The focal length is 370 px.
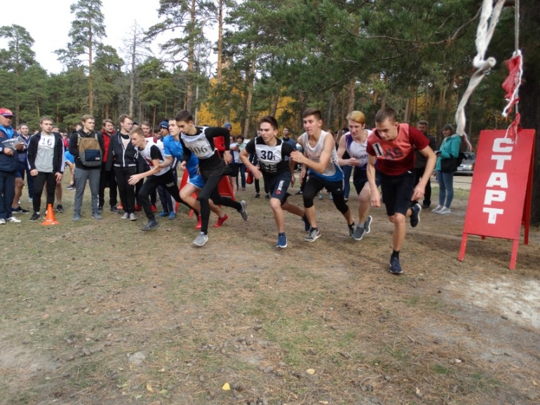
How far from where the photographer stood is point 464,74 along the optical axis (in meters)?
13.4

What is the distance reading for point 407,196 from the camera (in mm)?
4512

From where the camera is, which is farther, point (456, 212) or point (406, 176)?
point (456, 212)

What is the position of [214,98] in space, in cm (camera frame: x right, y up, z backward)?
(-400, 756, -2709)

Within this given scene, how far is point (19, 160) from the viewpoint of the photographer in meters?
7.80

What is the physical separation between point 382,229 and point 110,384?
543cm

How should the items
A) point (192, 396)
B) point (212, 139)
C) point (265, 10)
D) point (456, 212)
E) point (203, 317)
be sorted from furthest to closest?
point (265, 10) > point (456, 212) > point (212, 139) > point (203, 317) > point (192, 396)

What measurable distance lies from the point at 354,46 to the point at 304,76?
1275mm

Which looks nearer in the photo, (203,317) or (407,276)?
(203,317)

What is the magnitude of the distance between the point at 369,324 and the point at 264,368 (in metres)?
1.09

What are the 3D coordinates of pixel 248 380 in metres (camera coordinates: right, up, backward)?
(-0.14, -1.16, -2.41)

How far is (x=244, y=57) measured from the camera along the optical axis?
24.4 m

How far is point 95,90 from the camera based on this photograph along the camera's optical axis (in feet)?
130

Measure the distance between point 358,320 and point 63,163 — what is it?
6745mm

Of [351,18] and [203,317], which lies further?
[351,18]

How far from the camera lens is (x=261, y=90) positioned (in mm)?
12562

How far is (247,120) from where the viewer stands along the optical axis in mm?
29625

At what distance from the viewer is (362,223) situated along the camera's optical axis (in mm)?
5965

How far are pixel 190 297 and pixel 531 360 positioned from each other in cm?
286

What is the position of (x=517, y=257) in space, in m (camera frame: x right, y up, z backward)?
(3.38, -0.75, -5.08)

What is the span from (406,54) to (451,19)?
0.91 m

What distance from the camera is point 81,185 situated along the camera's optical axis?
7160mm

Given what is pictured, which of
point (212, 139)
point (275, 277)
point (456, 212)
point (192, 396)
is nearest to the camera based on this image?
point (192, 396)
